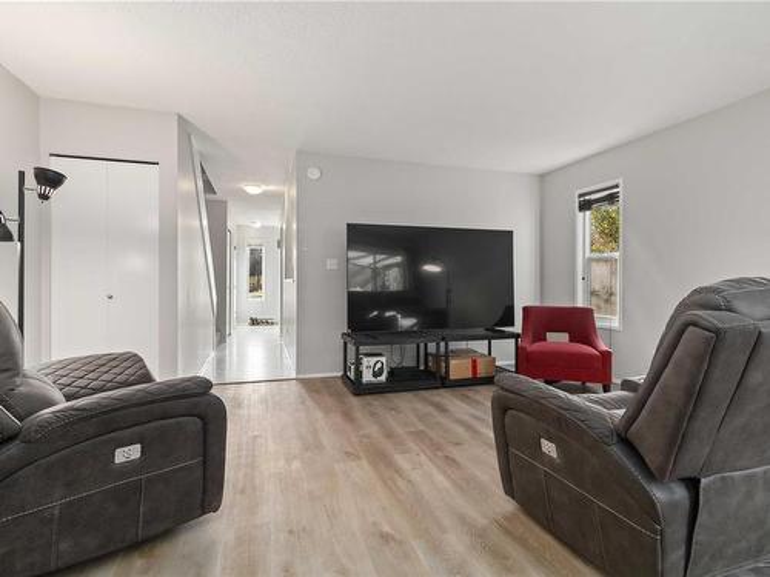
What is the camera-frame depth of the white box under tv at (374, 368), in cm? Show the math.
Edge pixels: (374, 353), (374, 383)
Physical size across the view ≈ 30.5 cm
Size in pixels = 383 − 353 = 30 px
Focal length ≈ 390 px
Depth = focal length × physical size ÷ size in pixels = 390 × 30.5 ÷ 30 = 396.5 cm
